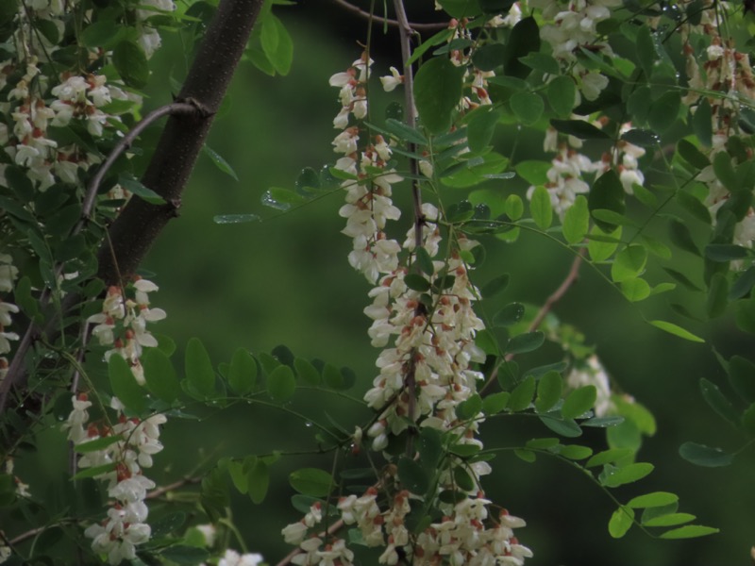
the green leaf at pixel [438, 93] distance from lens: 951 millimetres
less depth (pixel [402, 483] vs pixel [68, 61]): Pixel [402, 483]
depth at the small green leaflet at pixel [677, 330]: 1019 millimetres
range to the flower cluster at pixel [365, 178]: 983 millimetres
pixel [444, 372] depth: 954 millimetres
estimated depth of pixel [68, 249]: 989 millimetres
